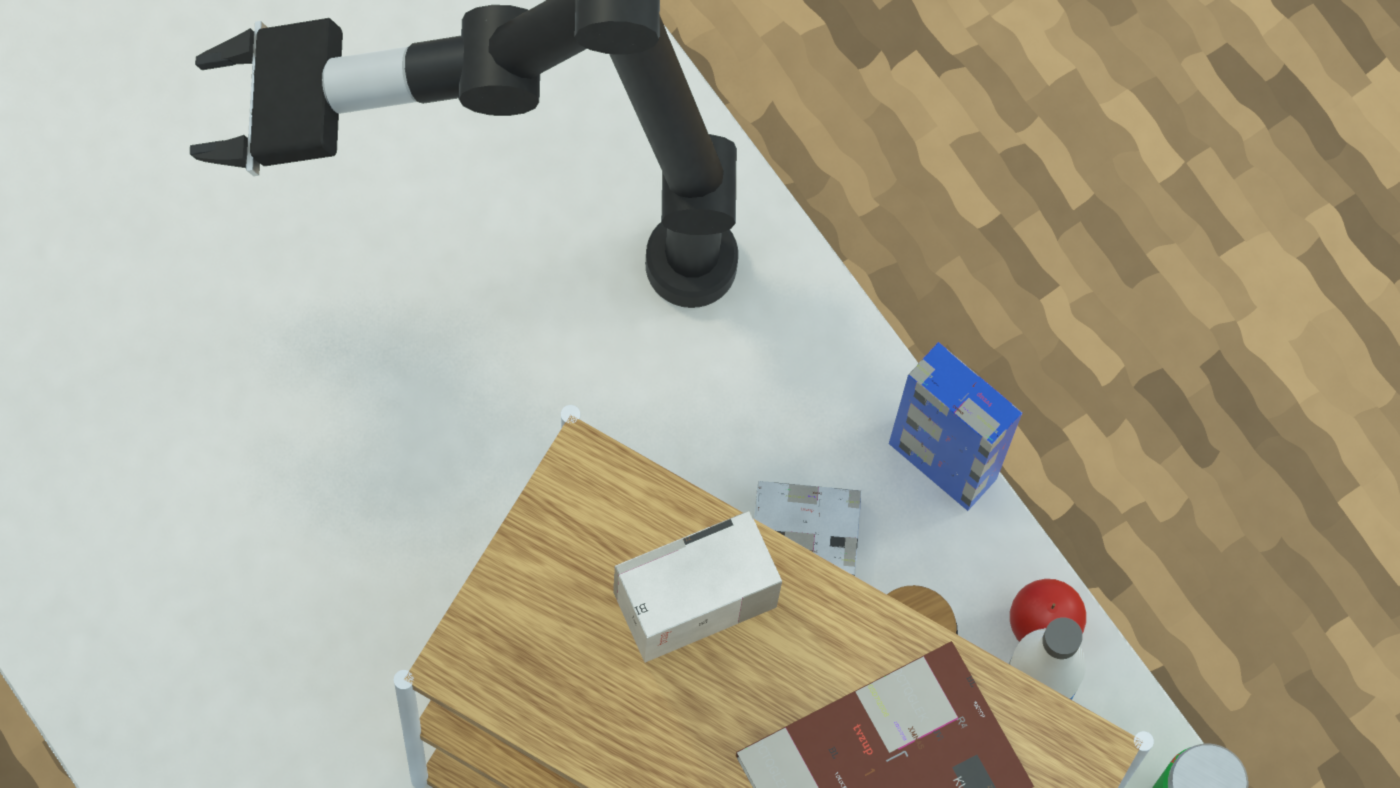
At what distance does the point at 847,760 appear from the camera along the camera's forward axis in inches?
110.44

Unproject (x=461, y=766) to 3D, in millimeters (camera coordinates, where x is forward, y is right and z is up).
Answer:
(3151, -199, -311)

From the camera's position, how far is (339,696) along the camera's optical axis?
3183mm

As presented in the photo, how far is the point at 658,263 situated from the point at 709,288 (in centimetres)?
5.0

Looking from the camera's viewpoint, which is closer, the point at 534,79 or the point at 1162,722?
the point at 534,79

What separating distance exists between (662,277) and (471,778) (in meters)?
0.468

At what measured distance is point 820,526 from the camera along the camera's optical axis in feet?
10.550

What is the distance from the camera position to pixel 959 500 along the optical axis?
10.650 feet

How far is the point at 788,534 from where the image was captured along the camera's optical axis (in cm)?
321.2

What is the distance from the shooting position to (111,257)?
3297 mm

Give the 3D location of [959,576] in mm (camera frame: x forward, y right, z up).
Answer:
(3235, 223, -157)

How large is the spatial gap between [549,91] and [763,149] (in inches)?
27.75

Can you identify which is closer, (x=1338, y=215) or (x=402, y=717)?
(x=402, y=717)

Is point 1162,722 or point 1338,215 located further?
point 1338,215

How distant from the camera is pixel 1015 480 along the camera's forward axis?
393.1cm

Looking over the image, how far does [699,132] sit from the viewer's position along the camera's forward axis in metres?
2.994

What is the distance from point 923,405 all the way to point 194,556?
0.637 metres
